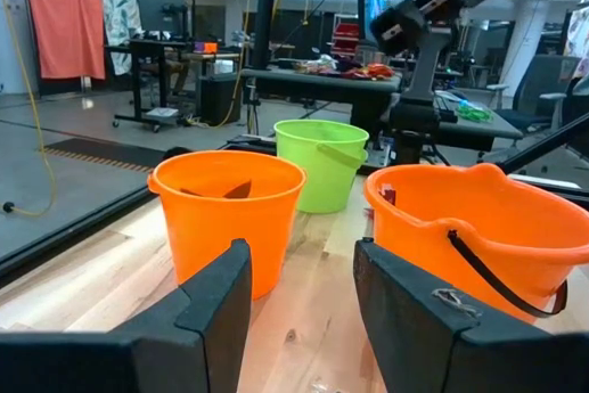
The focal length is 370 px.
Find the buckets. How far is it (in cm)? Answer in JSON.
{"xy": [228, 212], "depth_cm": 30.0}
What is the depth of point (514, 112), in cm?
408.1
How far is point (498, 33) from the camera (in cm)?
455.4
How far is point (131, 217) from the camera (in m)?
0.50
